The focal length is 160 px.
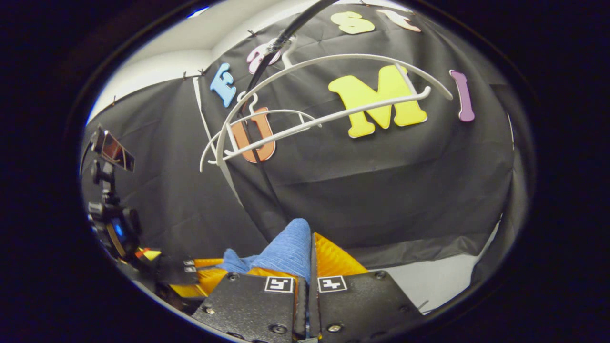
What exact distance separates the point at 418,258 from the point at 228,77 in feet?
5.678

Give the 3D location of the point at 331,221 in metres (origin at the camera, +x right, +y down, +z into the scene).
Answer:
(0.140, 0.291, 0.811)

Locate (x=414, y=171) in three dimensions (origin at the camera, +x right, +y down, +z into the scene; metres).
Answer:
(0.471, -0.018, 0.546)

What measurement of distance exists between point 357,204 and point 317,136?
417 millimetres

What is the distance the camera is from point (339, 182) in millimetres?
698

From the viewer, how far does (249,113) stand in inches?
25.27

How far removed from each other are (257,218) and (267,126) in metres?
0.639

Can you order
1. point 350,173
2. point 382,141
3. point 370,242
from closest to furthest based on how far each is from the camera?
point 382,141
point 350,173
point 370,242

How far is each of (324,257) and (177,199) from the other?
108.5 centimetres

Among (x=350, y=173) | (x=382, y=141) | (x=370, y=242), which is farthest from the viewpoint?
(x=370, y=242)

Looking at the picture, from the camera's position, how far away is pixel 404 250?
2.441 ft

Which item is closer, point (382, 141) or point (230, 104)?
point (382, 141)

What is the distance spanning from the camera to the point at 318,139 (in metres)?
0.652

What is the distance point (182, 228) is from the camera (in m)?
0.746

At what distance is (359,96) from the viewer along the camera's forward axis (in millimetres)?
507

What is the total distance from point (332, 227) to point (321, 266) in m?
0.808

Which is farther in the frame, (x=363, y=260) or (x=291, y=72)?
(x=363, y=260)

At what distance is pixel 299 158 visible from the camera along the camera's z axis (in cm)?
71.7

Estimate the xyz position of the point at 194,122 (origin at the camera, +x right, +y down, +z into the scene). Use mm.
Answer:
(-601, -320, 608)

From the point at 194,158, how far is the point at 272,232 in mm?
694

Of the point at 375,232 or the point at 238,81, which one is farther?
the point at 375,232

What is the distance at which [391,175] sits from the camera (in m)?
0.596

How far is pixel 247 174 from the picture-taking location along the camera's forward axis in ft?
2.596
